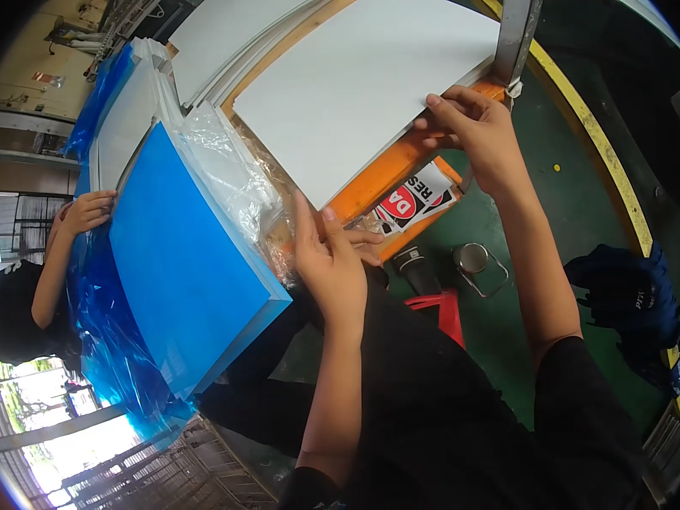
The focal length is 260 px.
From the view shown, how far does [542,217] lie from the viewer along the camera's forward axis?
209mm

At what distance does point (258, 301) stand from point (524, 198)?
0.268 metres

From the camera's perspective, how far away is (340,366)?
0.919ft

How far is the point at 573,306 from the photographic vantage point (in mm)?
235

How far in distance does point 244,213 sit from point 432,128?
234 millimetres

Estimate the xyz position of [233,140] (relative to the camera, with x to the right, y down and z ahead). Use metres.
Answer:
(-0.148, -0.160, 0.317)

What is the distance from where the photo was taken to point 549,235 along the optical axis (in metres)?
0.215

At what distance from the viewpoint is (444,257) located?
3.047 feet

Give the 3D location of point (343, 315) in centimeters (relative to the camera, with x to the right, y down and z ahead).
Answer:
(0.3, 6.4, 26.8)

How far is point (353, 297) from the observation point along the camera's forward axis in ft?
0.884

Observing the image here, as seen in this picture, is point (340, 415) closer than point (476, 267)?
Yes

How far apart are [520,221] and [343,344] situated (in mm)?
230

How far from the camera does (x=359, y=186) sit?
0.302 metres

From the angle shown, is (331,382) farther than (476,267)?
No

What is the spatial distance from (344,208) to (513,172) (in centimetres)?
19.1

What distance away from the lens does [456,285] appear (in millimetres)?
916

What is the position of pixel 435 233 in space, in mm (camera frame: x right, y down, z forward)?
(353, -83, 924)

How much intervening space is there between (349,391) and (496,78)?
444 millimetres

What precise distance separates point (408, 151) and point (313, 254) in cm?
16.2

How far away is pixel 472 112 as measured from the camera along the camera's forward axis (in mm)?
219
